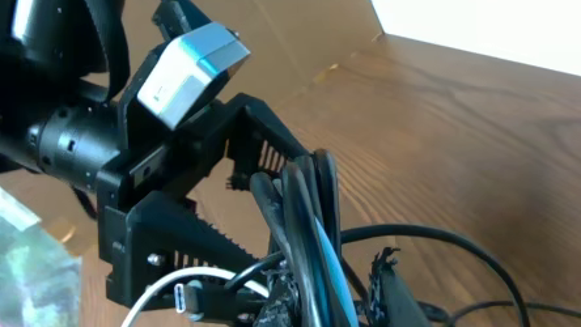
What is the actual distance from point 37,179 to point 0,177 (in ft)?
0.182

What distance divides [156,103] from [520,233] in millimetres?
384

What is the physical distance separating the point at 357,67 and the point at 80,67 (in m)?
0.707

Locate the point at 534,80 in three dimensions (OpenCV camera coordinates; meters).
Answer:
(0.351, -0.119, 0.577)

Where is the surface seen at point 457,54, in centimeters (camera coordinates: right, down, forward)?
(29.8, -19.5, 73.0)

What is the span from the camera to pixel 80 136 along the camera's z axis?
234 mm

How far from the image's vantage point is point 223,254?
0.196 meters

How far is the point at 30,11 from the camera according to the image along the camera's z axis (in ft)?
0.742

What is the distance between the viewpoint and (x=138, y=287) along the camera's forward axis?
8.08 inches

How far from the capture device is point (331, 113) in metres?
0.798

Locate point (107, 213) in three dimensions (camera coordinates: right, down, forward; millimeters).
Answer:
(-84, 23, 204)

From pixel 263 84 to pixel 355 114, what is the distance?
9.45 inches

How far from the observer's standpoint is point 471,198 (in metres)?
0.486

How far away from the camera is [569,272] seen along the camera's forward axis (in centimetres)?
36.8

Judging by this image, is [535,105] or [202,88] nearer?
[202,88]

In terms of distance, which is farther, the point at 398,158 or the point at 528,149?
the point at 398,158

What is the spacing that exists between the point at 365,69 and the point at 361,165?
0.968 feet

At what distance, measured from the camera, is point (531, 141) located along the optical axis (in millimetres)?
499

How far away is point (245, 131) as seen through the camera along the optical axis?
283mm

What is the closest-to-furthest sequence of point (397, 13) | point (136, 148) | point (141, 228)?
point (141, 228) < point (136, 148) < point (397, 13)

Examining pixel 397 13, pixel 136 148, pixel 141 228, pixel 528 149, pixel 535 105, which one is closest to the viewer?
pixel 141 228
